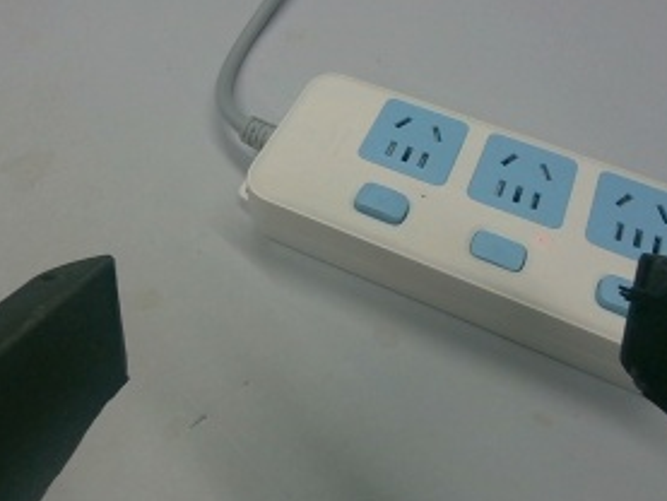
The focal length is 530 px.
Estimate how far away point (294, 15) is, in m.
0.282
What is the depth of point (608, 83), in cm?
25.9
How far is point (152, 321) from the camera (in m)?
0.191
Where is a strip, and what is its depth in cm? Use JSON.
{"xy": [492, 215], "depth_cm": 18.2}
